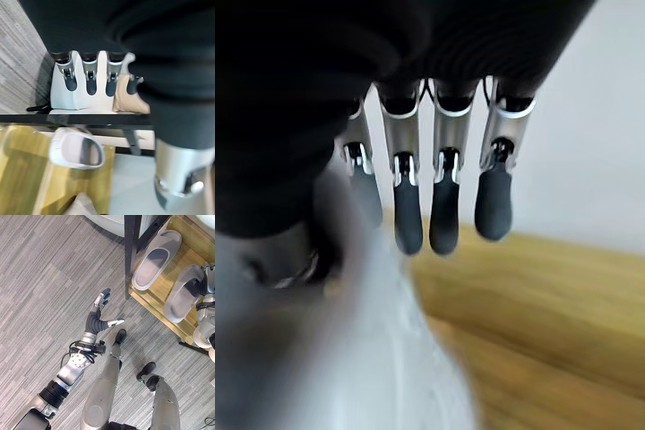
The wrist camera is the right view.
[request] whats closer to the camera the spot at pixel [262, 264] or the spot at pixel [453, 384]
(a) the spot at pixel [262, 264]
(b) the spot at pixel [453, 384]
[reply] (a)
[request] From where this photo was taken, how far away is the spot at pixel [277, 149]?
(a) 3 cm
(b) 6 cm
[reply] (b)
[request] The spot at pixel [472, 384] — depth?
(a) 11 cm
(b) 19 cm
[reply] (a)
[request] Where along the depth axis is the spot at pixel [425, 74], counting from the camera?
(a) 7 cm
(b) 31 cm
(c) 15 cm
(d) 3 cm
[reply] (a)
